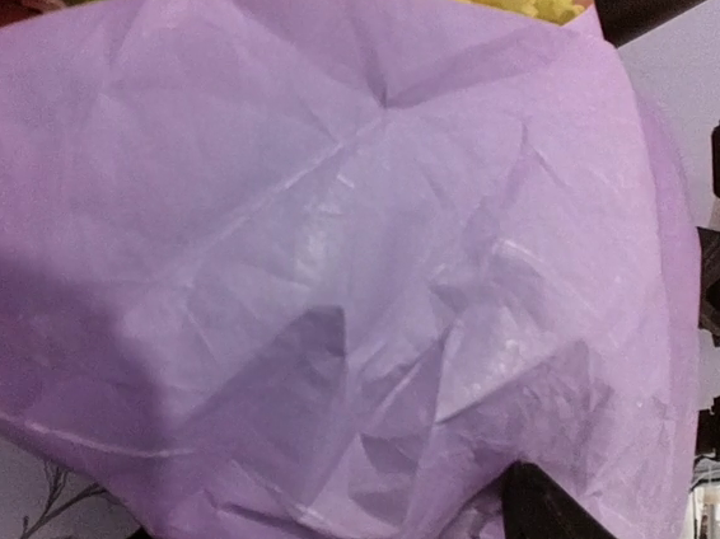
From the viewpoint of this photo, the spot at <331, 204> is 6.3 centimeters away.
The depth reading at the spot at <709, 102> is 47.6 centimeters.
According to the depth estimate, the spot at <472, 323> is 6.9 centimeters from the camera.
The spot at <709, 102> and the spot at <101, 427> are 76.1 centimeters apart.
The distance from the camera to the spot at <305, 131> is 6.1 centimeters.
